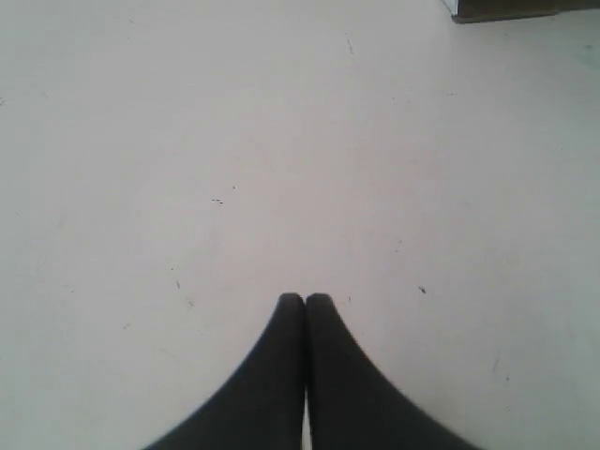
**Compute the depth of the spot at pixel (211, 191) in camera coordinates. (Unit: inches) Number only.**
12.3

**Would you say the spot at pixel (397, 114) or the spot at pixel (565, 238) is farther from the camera?**
spot at pixel (397, 114)

**In this image, is the spot at pixel (335, 333) over 5 in away from the camera?**
no

**At what distance from the camera does the spot at pixel (67, 93) appear, in inches? Number only.**
16.3

